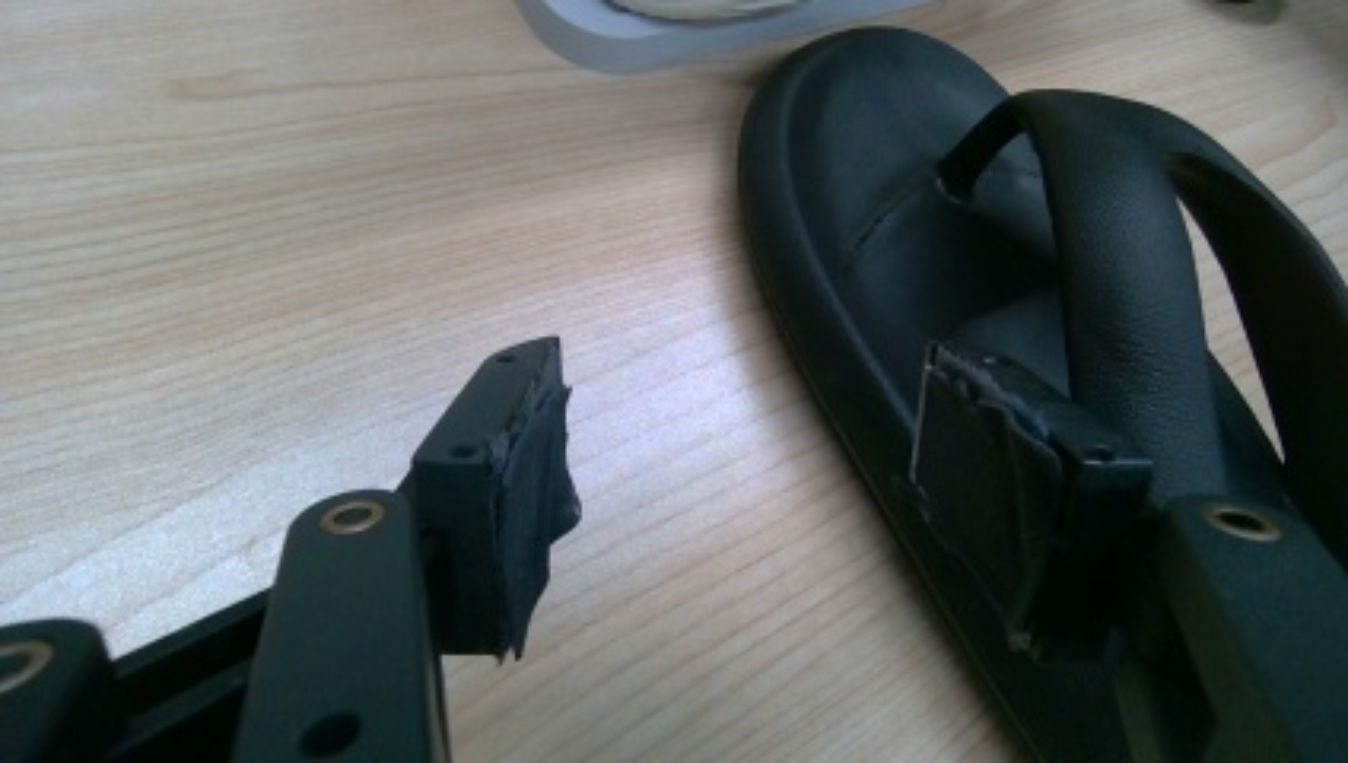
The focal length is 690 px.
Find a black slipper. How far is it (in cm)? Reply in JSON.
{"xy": [968, 224], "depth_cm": 19.0}
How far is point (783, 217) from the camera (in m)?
0.167
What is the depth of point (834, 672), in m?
0.147
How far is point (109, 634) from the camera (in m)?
0.114
